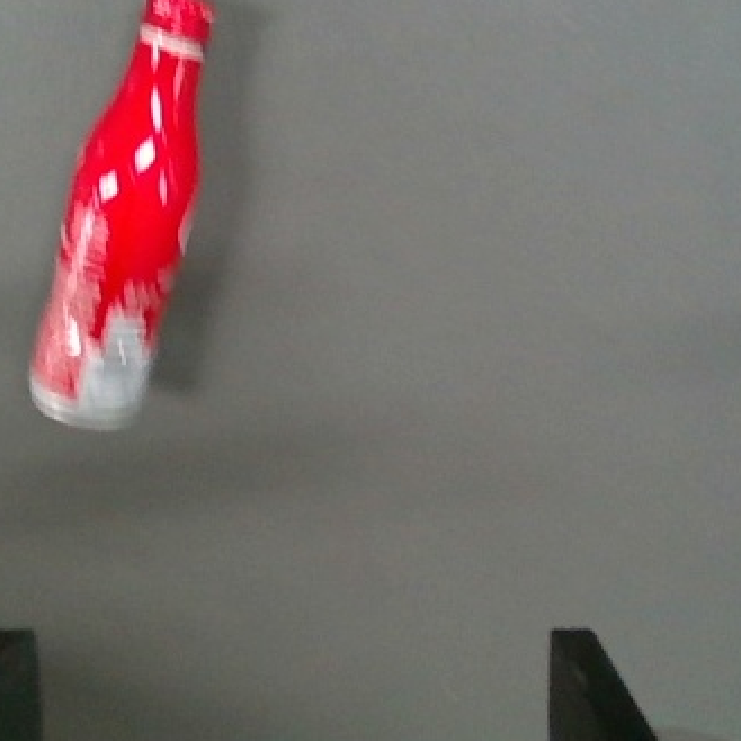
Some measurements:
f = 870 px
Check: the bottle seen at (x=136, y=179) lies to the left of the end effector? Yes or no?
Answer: Yes.
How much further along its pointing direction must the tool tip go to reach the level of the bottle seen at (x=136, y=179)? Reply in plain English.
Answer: That'd be 8.2in.
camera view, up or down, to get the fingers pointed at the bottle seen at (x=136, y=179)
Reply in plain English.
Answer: Up, in the image.
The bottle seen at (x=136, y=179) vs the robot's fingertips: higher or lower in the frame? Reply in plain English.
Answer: In the frame, the bottle seen at (x=136, y=179) appears higher than the robot's fingertips.
